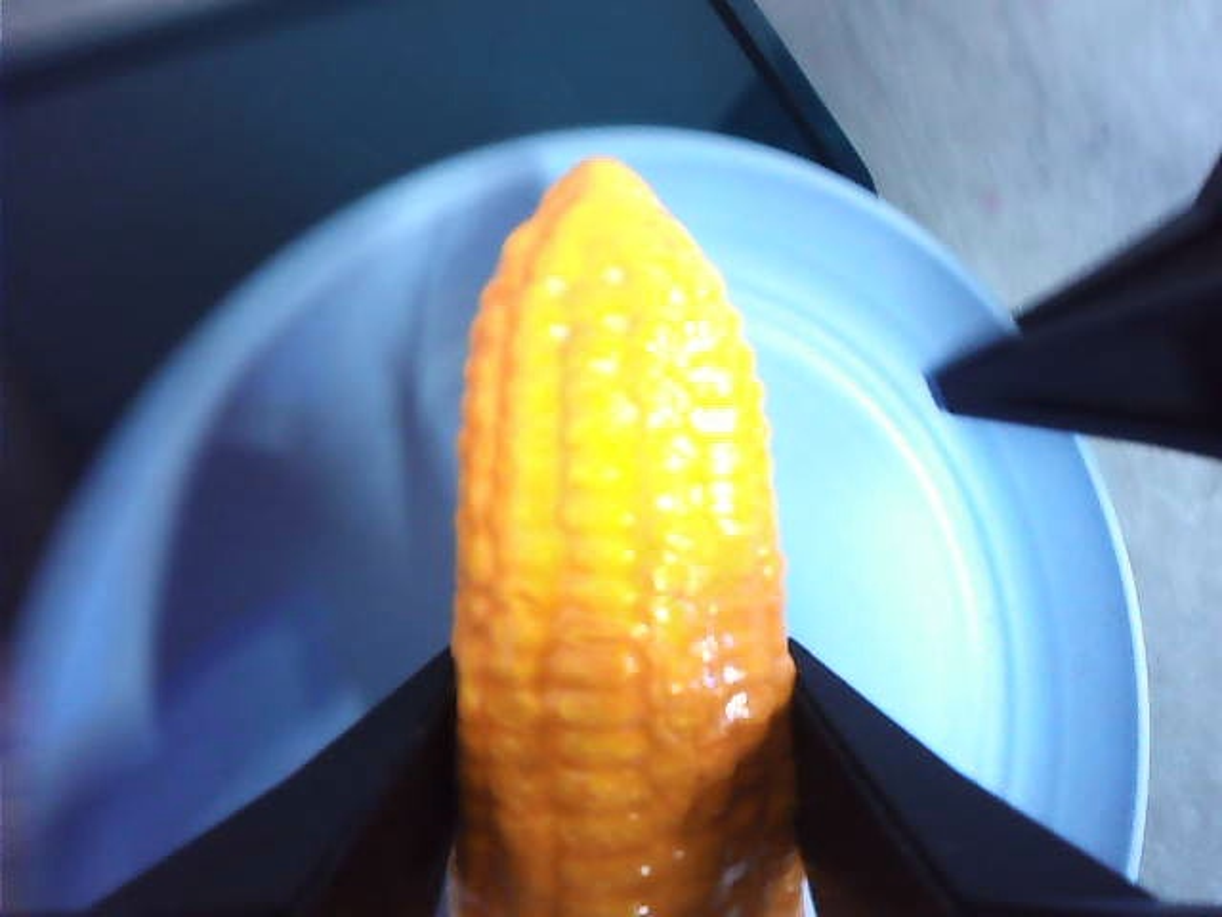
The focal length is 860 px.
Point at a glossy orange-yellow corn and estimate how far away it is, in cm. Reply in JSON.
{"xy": [623, 574], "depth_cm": 8.8}
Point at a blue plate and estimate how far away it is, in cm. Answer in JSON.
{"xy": [955, 574], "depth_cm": 23.1}
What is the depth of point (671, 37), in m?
0.33
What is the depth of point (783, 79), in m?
0.34
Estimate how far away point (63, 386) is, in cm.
21.6
